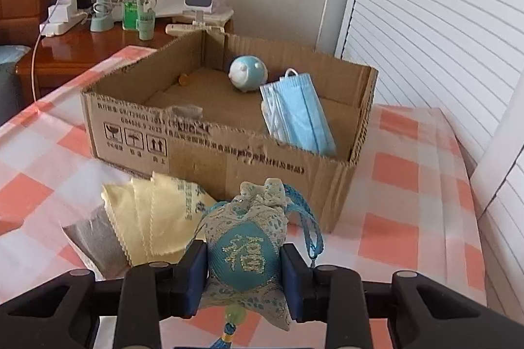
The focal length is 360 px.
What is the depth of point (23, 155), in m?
0.34
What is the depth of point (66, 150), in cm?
35.5
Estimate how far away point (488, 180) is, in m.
0.37
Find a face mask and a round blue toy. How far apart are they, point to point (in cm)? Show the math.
Face mask: at (295, 119), depth ≈ 33.7 cm
Round blue toy: at (246, 70), depth ≈ 43.7 cm
Offset across the image ≈ 8.6 cm
Depth offset = 43.7 - 33.7 = 10.0 cm
Straight-line distance = √(offset across the image² + depth offset²) = √(8.6² + 10.0²) = 13.2 cm
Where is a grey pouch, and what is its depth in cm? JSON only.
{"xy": [95, 237], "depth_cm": 25.7}
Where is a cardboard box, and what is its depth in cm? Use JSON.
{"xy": [225, 150], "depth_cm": 28.0}
